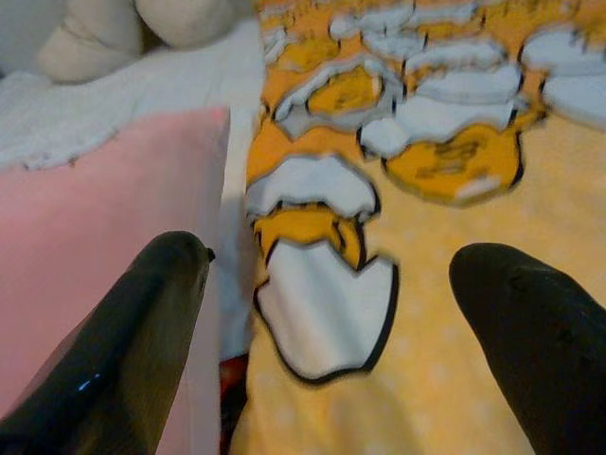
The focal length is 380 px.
Pixel 516,129 is how far from the camera? around 37.7 cm
What distance is there between pixel 85,62 and pixel 516,129? around 89.7 cm
Tell me how far into the scene pixel 454,93 sits, measured from the camera. around 45.5 cm
Distance from pixel 124,216 to pixel 314,227? around 14.4 cm
Can you tell how far pixel 37,277 is from the camera? around 19.7 cm
So how far away from us is pixel 314,227 in this picture? around 31.3 cm
